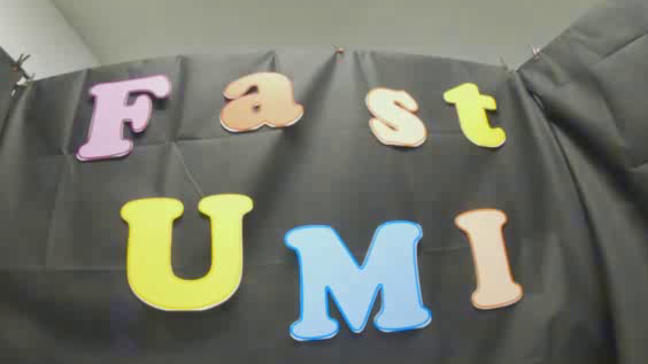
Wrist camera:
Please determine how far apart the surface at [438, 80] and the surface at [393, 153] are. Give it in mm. 444 mm.
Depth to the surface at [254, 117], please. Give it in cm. 113.0 cm.
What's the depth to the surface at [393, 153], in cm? 109.8 cm.
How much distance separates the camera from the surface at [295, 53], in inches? 52.1 in.
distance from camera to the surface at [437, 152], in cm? 112.8 cm.
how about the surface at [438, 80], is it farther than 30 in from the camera Yes.
